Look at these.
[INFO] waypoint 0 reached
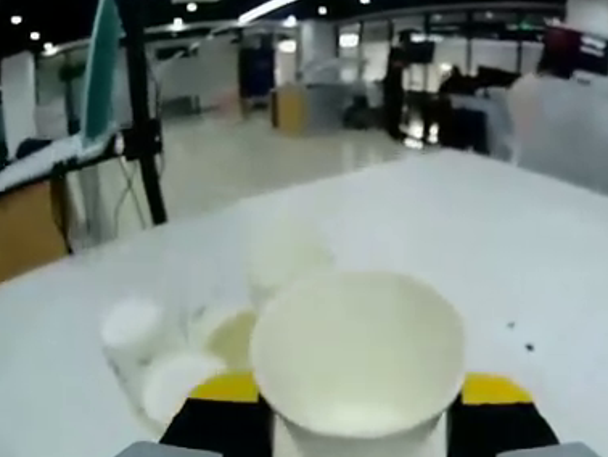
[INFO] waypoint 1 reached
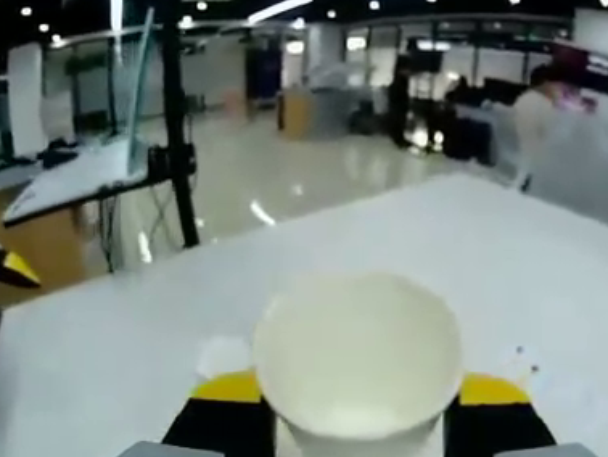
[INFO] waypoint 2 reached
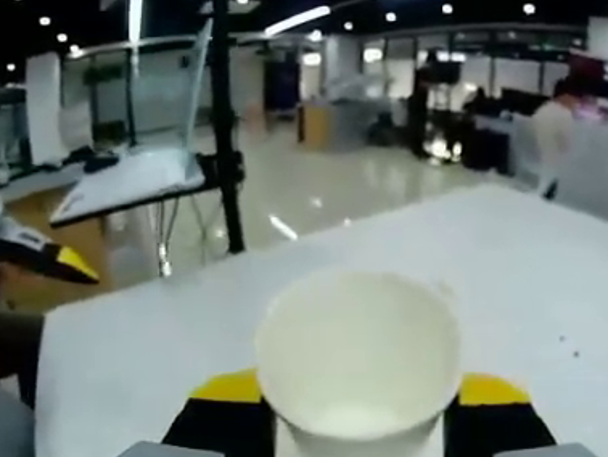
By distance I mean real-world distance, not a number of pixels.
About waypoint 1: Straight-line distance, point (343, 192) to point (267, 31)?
My estimate is 3.58 m.
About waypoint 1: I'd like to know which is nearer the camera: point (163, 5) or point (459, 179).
Pretty sure it's point (163, 5).
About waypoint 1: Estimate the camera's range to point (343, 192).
Approximately 3.27 m.
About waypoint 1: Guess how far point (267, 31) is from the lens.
I'd estimate 5.03 m.
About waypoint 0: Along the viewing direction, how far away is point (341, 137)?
Approximately 4.90 m.
